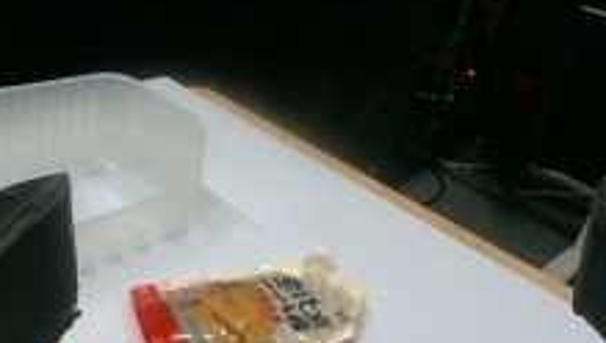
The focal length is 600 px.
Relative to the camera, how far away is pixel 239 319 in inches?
15.55

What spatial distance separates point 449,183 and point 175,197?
173.7 centimetres

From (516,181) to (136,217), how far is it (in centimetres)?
159.7

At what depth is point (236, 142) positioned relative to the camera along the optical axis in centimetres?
66.7

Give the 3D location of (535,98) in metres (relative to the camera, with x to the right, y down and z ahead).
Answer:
(0.666, -0.211, 1.782)

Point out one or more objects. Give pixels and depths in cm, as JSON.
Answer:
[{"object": "container", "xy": [26, 159], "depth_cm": 49.5}, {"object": "pouch", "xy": [250, 319], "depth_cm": 39.8}]

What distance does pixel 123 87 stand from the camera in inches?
20.76

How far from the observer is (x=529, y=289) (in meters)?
0.519

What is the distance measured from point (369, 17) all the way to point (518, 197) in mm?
846

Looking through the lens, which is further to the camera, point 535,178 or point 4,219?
point 535,178

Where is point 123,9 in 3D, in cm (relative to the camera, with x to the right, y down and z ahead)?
(-44.7, -40.1, 146.8)

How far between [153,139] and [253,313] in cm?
19.7

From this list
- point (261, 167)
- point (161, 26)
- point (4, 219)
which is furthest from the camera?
point (161, 26)

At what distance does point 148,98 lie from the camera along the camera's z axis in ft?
1.693

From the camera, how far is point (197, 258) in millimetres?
473

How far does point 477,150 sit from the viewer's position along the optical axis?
2317 millimetres

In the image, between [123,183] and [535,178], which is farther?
[535,178]

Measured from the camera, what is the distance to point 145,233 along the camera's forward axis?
459 mm
